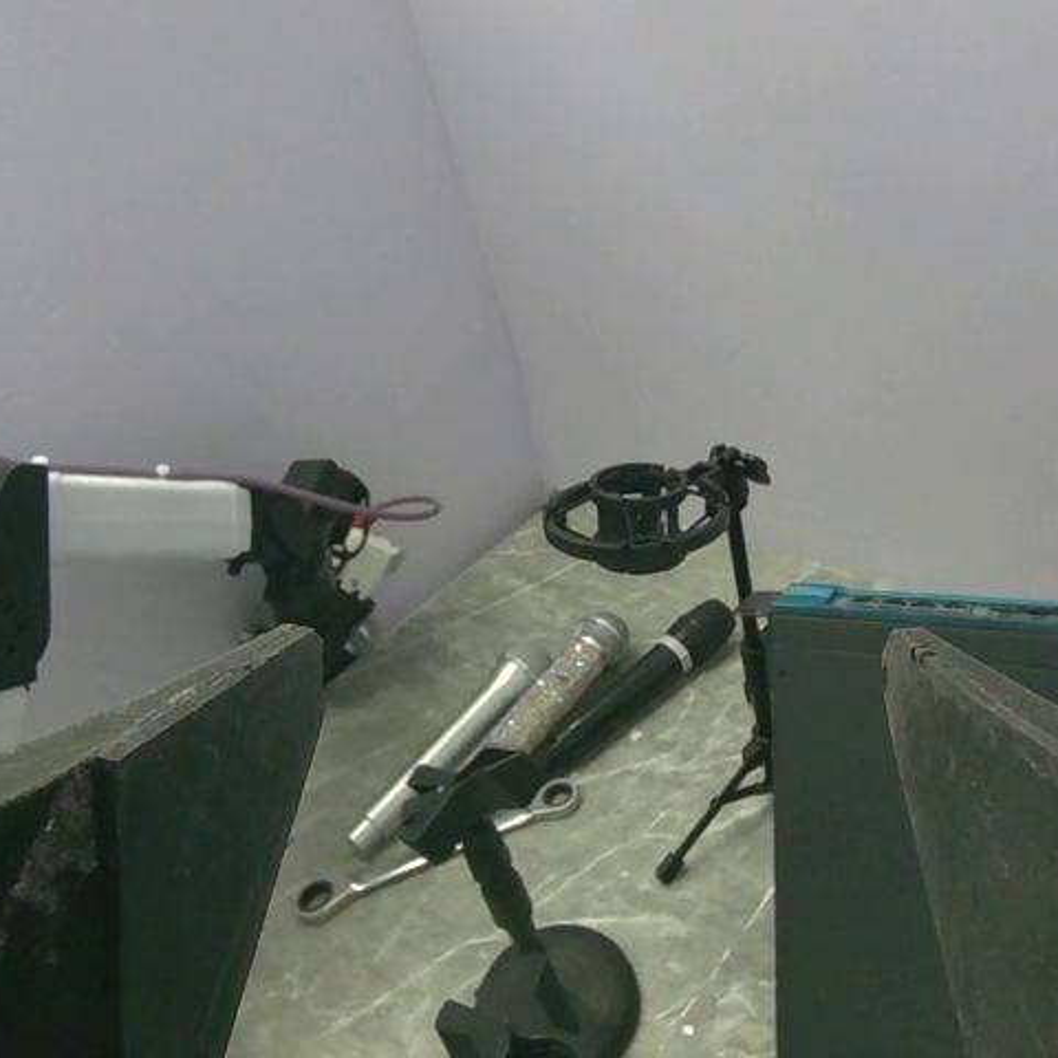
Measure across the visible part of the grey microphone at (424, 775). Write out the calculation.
True size ~ 22.6 cm
Edges: (358, 851), (539, 646)
Apparent size = sqrt((539 - 358)**2 + (851 - 646)**2) = 273 px
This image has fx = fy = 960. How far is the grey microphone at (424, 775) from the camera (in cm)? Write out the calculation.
Distance from the camera = focal length * true size / apparent size = 960 * 22.6 / 273 = 79.5 cm
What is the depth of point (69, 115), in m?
0.72
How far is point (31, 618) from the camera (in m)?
0.53
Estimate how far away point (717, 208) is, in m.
0.82
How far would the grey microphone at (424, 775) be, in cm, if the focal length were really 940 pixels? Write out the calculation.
Distance from the camera = focal length * true size / apparent size = 940 * 22.6 / 273 = 77.8 cm
